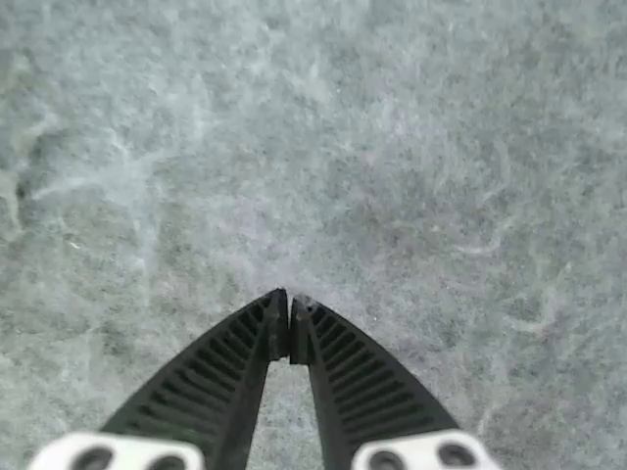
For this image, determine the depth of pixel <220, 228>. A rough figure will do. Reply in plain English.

It's about 157 millimeters away.

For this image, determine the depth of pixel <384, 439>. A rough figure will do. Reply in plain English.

It's about 79 millimeters away.

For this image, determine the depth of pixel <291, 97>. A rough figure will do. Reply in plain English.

It's about 151 millimeters away.

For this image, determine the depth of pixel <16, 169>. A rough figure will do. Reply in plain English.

It's about 149 millimeters away.

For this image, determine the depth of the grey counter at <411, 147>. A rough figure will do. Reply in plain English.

It's about 157 millimeters away.

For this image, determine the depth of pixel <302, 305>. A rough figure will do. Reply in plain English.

It's about 124 millimeters away.

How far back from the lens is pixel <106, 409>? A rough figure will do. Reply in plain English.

The camera is 167 millimeters from pixel <106, 409>.

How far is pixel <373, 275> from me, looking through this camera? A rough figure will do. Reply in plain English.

About 164 millimeters.

